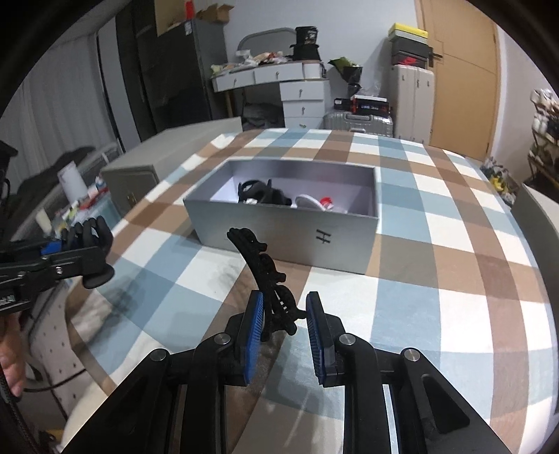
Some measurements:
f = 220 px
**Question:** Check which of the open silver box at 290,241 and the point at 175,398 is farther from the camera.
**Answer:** open silver box at 290,241

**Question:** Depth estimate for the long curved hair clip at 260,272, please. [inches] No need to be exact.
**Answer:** 5

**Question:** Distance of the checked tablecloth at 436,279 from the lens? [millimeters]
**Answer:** 171

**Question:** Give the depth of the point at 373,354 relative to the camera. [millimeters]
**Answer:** 68

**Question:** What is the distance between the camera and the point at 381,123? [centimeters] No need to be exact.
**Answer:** 112

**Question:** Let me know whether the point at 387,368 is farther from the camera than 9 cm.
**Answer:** no

